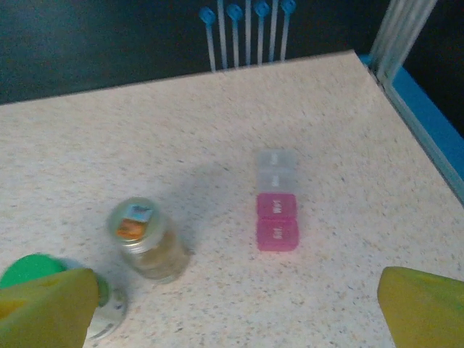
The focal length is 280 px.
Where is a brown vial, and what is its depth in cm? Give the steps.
Pixel: (147, 239)
Opposite edges: (123, 255), (173, 224)
Size in the image = sqrt((173 - 123)**2 + (255 - 224)**2) = 59 px
Physical size ~ 4.3 cm
Distance = focal length * physical size / size in the image = 280 * 4.3 / 59 = 20.4 cm
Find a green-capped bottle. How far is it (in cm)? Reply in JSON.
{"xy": [32, 272], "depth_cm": 17.6}
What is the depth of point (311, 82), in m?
0.420
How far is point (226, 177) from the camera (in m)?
0.335
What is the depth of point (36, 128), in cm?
38.9
